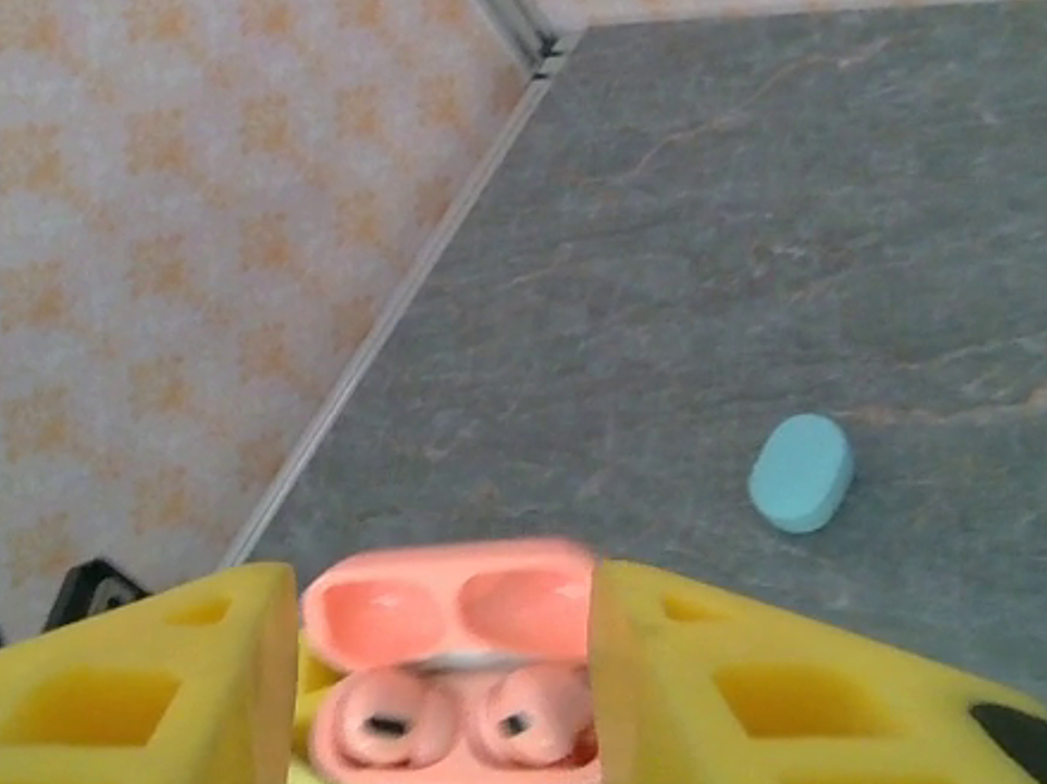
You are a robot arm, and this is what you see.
Pulling the light blue pebble-shaped case at (802, 473) toward the side edge of the photo it's farthest from: left or right? Answer: left
If you covered the half of the photo that does show the light blue pebble-shaped case at (802, 473), which half would stay visible, right or left? Answer: left
